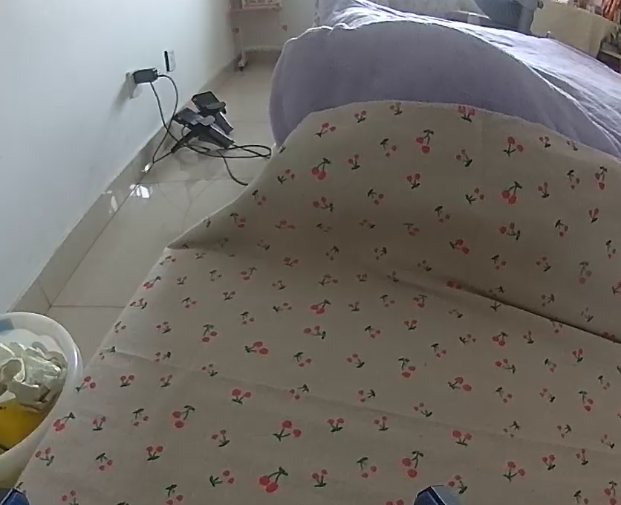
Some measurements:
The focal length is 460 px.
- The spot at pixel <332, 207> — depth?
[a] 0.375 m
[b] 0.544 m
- [a]
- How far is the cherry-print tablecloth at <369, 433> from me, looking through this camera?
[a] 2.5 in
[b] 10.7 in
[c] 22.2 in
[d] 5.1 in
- [b]
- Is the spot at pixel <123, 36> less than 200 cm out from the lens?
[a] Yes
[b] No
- [a]
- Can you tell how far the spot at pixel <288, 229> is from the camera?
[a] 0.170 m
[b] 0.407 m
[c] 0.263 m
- [b]
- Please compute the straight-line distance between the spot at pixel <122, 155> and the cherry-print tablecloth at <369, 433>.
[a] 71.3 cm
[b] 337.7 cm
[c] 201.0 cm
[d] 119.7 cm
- [d]
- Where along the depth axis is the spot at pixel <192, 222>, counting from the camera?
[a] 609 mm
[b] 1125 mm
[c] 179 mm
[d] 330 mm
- [b]
